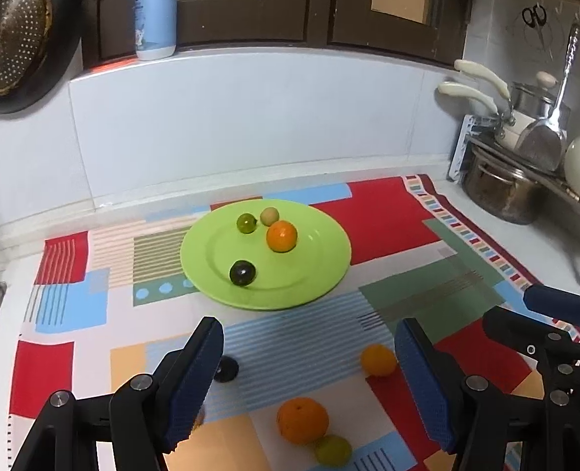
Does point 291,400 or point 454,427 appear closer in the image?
point 454,427

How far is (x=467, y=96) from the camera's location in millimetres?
471

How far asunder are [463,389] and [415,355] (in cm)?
2.4

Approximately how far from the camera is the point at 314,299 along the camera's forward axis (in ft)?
1.052

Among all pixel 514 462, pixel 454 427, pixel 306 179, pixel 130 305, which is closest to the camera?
pixel 454 427

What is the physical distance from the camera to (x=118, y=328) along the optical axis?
29.3cm

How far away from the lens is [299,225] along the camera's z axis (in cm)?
44.3

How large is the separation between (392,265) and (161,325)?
0.983 feet

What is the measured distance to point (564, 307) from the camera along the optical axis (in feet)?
0.409

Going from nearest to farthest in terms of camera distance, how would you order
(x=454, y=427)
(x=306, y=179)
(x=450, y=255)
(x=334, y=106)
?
(x=454, y=427) < (x=450, y=255) < (x=334, y=106) < (x=306, y=179)

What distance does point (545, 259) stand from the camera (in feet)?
1.353

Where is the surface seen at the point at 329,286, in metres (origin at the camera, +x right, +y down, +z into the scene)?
(0.044, 0.056, 0.335)

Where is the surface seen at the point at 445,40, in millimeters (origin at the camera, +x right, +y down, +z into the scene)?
(334, -437, 510)

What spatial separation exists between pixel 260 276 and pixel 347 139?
0.296m

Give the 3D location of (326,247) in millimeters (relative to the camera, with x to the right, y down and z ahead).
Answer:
(48, 16, 401)

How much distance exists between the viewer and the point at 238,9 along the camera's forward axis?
377mm

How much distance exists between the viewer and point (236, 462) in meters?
0.193

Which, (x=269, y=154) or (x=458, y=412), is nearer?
(x=458, y=412)

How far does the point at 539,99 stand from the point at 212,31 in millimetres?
585

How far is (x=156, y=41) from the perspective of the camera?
32.1 centimetres

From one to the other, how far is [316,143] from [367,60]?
0.551 ft

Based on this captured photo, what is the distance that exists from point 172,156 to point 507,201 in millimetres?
604

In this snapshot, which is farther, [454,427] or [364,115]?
[364,115]
